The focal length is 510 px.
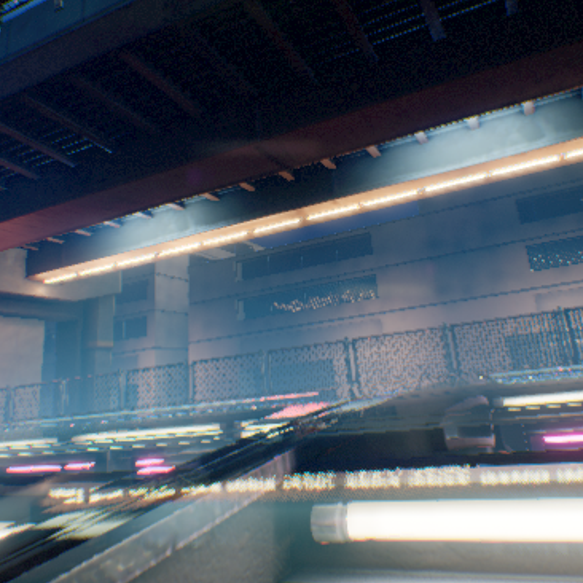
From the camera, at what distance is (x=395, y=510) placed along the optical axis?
123 centimetres

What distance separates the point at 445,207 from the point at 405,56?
21827 millimetres

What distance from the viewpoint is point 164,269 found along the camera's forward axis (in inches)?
1739

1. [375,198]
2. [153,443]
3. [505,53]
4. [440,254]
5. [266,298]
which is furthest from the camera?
[266,298]

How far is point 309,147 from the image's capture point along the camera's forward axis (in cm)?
1422

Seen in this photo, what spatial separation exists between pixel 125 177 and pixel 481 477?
1637 centimetres

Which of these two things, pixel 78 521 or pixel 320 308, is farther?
pixel 320 308

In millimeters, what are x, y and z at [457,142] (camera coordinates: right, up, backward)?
(5699, 5137, -16513)

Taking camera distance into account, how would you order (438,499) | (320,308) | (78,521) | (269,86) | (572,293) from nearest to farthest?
(78,521) < (438,499) < (269,86) < (572,293) < (320,308)

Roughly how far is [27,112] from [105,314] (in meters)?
17.5

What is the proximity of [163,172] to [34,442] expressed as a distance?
399 inches

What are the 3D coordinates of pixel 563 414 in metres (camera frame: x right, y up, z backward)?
(2.27, -1.00, -4.24)

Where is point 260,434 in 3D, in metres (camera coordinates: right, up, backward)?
(-0.09, -0.43, -1.67)

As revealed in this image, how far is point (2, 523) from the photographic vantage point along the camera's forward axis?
5.19 ft

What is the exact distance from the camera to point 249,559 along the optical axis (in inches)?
49.2

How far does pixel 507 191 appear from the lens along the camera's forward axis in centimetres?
3072

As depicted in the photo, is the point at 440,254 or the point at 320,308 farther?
the point at 320,308

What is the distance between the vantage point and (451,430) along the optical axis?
740 cm

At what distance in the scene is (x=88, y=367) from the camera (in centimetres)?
2984

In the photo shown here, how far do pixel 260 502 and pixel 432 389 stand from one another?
5.43 ft

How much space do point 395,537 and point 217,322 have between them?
3916 cm

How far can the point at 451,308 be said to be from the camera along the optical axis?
31637 mm

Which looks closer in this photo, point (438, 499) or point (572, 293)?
point (438, 499)
